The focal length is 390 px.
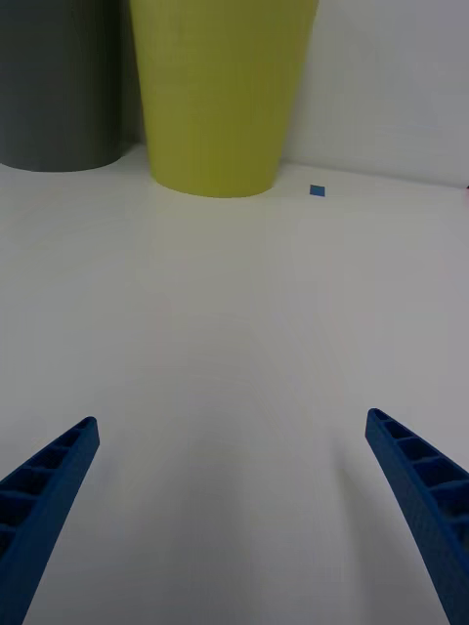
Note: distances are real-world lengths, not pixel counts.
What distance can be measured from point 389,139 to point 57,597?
598mm

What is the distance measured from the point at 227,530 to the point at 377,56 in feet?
1.798

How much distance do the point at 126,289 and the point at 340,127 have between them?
41.8 centimetres

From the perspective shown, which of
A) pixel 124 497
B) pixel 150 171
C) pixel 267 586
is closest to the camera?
pixel 267 586

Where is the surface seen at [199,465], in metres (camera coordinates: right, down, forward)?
(-0.014, 0.068, 0.174)

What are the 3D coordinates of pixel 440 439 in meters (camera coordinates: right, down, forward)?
(0.109, 0.065, 0.197)

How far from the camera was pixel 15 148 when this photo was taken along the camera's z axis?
431 millimetres

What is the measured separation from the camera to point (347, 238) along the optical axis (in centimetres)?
38.3

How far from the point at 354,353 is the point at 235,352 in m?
0.076

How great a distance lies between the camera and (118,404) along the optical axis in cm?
19.5

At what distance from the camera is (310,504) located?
16.4 centimetres

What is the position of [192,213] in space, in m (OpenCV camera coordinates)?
(-0.038, -0.105, 0.395)

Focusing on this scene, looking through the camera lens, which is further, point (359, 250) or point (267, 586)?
point (359, 250)

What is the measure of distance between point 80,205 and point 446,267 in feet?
1.174

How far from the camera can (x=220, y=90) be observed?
36.0 cm

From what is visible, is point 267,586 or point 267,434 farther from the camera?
point 267,434

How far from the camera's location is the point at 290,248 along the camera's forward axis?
1.159 feet

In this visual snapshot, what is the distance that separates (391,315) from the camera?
0.283 meters

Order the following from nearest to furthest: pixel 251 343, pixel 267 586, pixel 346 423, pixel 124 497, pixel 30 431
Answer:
pixel 267 586
pixel 124 497
pixel 30 431
pixel 346 423
pixel 251 343

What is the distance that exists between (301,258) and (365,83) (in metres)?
0.313

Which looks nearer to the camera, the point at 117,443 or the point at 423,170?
the point at 117,443

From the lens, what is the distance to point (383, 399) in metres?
0.216

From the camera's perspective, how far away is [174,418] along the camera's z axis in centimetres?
19.2
